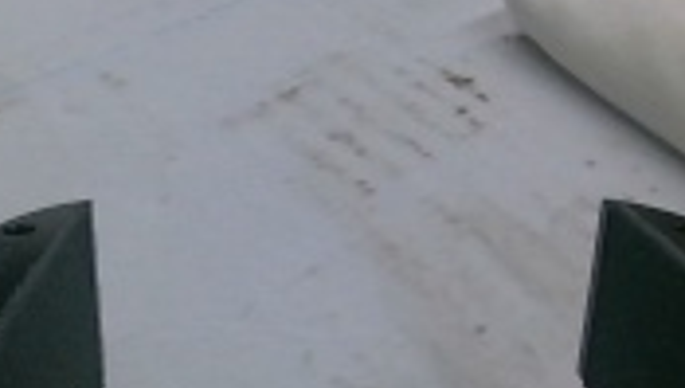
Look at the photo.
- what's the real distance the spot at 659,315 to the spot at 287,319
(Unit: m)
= 0.088
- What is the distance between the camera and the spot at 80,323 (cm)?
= 10.0
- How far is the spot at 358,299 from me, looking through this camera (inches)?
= 7.0
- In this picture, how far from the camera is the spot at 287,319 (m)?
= 0.171
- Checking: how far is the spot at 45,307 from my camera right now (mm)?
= 85
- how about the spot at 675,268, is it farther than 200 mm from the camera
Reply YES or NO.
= NO
